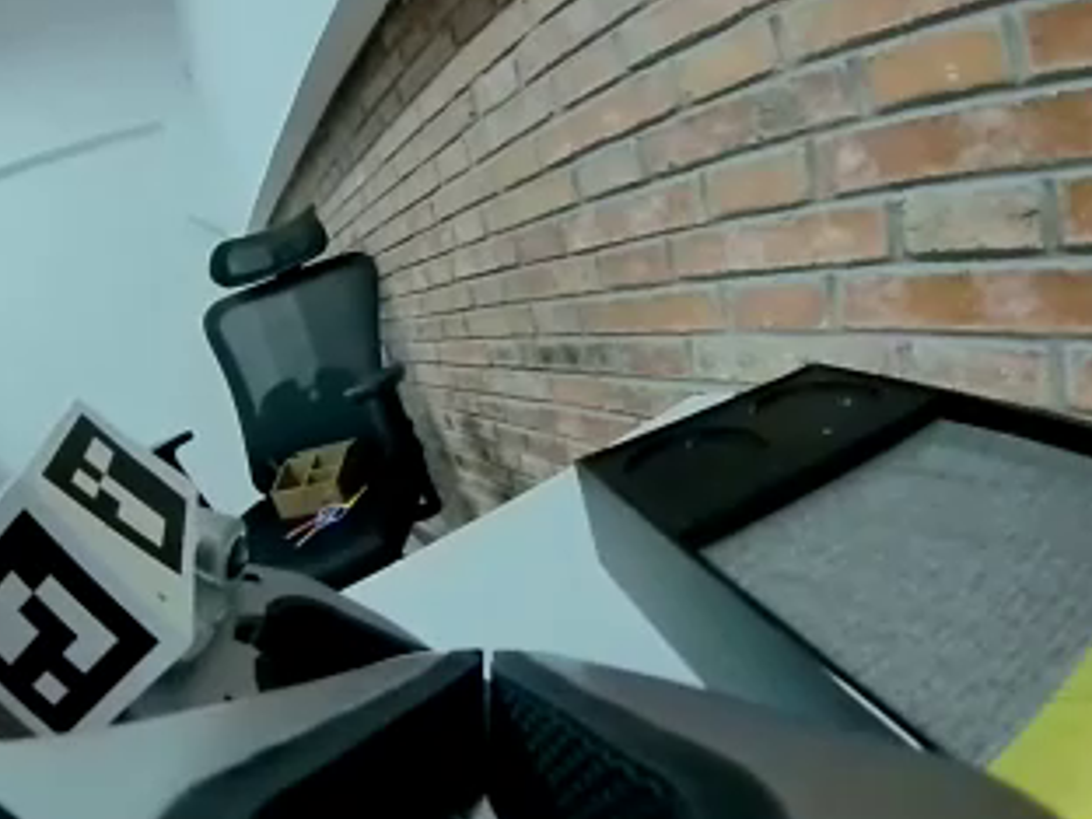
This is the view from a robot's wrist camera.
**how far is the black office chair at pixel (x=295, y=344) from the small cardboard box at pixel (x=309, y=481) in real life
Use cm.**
36.4 cm

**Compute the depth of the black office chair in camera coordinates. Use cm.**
132.7 cm

